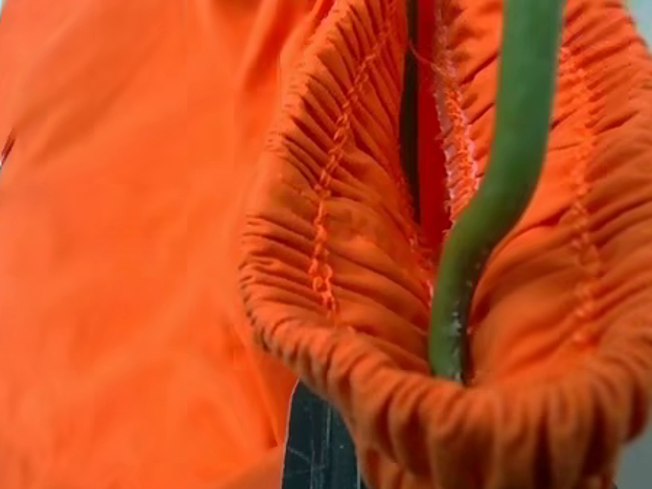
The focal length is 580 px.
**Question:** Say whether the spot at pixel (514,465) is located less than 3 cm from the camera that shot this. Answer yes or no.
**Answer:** No.

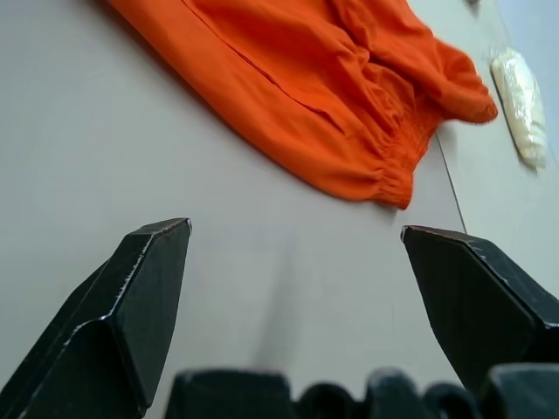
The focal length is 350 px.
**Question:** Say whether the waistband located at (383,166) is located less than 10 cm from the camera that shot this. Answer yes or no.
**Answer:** No.

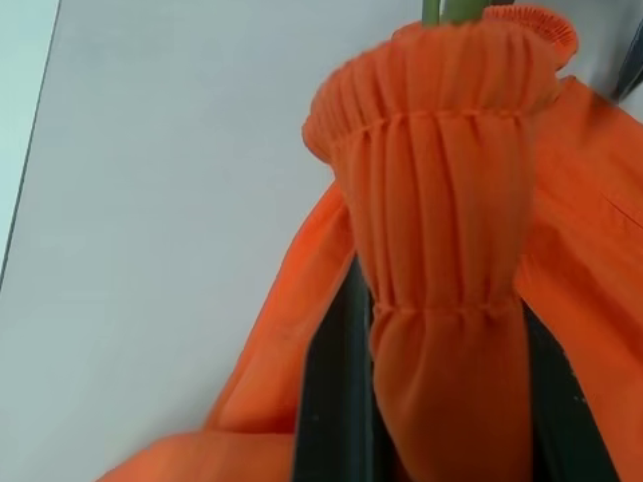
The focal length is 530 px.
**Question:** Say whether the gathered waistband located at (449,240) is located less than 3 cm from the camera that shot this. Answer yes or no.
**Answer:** No.

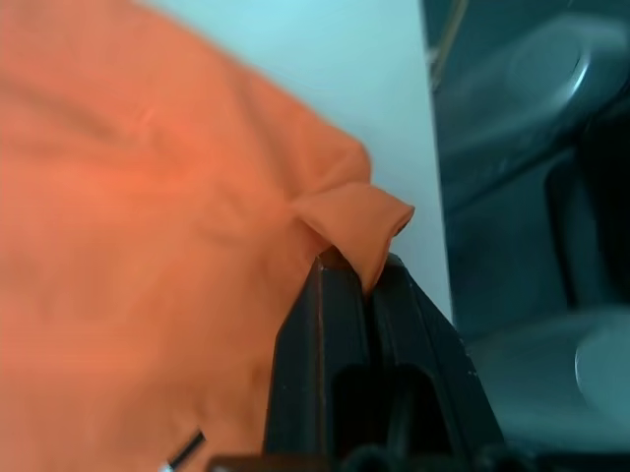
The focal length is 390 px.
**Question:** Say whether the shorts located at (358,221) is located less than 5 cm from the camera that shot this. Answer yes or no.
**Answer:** No.

